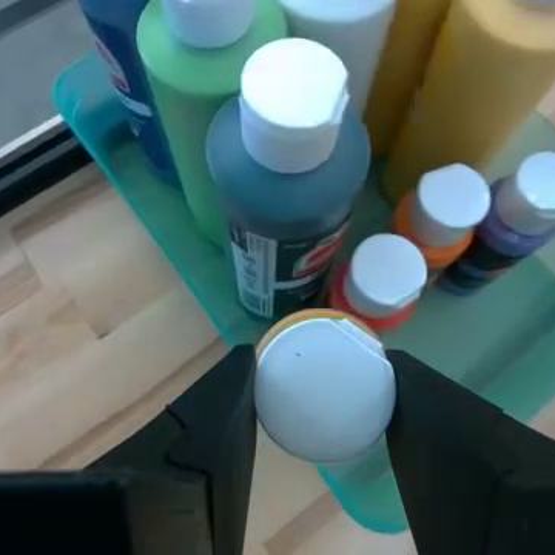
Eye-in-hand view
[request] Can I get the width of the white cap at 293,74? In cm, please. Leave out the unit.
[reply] 2.6
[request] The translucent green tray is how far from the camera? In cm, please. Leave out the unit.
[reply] 27.0
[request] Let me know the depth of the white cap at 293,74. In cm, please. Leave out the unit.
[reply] 12.2
